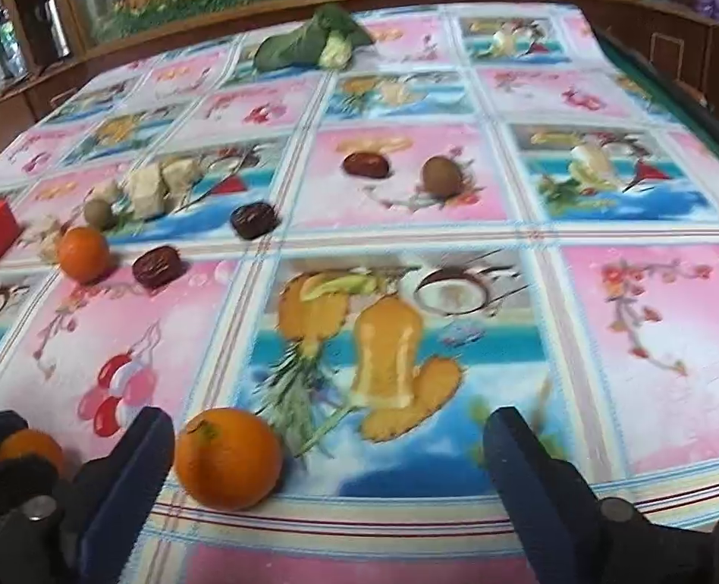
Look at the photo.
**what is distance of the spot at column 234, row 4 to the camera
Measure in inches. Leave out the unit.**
46.2

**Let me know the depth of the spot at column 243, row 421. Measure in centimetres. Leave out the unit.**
13.5

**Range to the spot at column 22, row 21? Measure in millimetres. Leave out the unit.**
1114

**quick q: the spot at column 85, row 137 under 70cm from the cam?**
Yep.

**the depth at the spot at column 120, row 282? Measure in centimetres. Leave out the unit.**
24.0

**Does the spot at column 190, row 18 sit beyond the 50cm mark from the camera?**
Yep.

